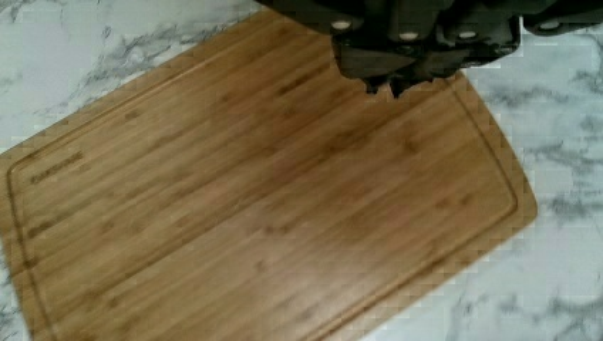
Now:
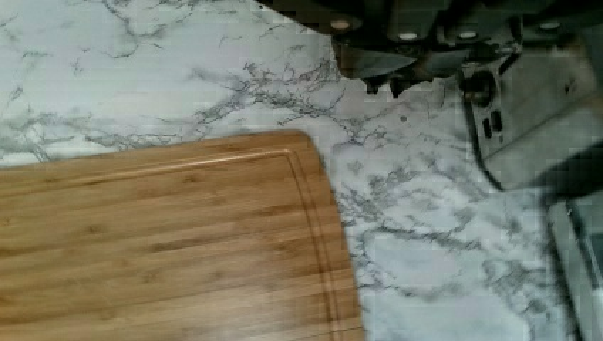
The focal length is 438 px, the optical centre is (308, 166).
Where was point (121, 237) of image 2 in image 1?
[249, 96]
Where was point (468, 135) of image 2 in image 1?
out of view
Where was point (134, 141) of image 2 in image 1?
[219, 32]
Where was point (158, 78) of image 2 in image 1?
out of view
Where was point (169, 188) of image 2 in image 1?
[268, 47]
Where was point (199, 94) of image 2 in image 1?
out of view
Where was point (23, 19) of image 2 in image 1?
out of view
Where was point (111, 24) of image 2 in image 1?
out of view
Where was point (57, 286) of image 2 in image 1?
[217, 148]
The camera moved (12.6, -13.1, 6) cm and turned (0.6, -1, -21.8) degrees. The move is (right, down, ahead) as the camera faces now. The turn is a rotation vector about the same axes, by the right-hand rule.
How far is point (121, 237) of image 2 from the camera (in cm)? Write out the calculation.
Match in image 1: (249, 96)
Lens distortion: small
Without the rotation = (249, 96) rotated by (-0.6, 1, 21.8) degrees = (286, 85)
Parallax in x = 286 - 121 = 165 px
Pixels from centre = 286 - 308 = -22 px
Depth = (focal length * move right - pixels from centre * move ahead) / parallax = (438 * 12.6 - (-22) * 6) / 165 = (5518.8 - (-132)) / 165 = 5650.8 / 165 = 34.2 cm
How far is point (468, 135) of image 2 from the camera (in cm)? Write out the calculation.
Match in image 1: out of view, so can't triangulate
Estimated depth: about 40.2 cm
